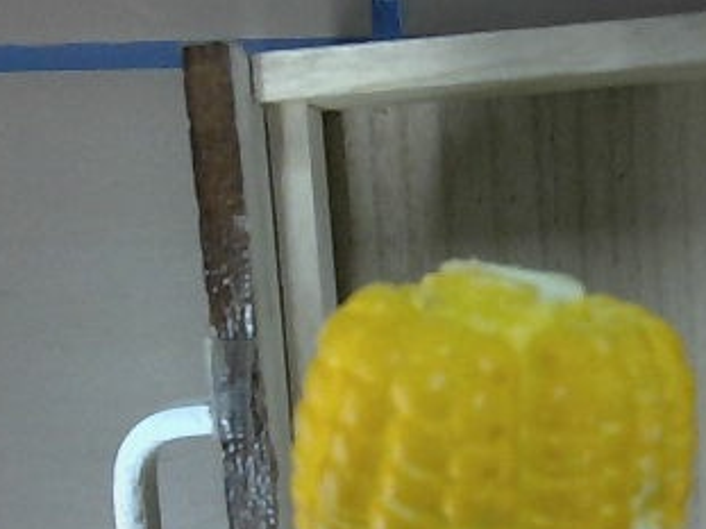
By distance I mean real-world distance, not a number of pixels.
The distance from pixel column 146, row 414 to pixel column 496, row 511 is 30.0 cm.
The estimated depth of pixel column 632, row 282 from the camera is 26.8 cm.
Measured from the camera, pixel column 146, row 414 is 40.1 cm away.
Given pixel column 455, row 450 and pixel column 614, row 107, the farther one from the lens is pixel column 614, row 107.
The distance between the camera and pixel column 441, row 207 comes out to 26.9 cm.
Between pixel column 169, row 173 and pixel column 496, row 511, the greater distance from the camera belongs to pixel column 169, row 173.
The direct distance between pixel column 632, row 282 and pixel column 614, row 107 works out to 4.4 cm.
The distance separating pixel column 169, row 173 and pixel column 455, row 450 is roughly 29.5 cm.
